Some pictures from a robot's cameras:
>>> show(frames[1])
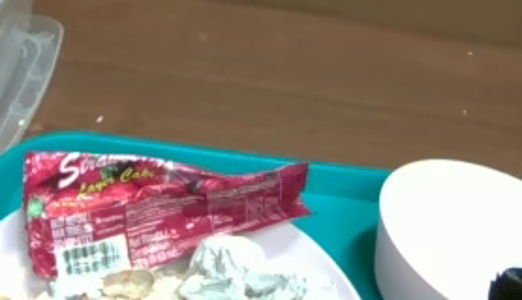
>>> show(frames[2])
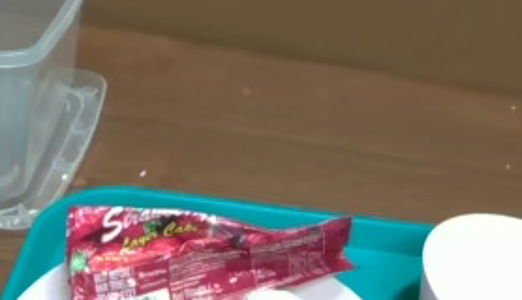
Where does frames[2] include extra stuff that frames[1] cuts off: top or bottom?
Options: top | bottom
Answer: top
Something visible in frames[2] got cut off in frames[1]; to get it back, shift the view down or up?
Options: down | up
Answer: up
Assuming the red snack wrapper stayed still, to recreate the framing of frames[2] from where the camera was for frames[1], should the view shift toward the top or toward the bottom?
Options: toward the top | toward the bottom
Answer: toward the top
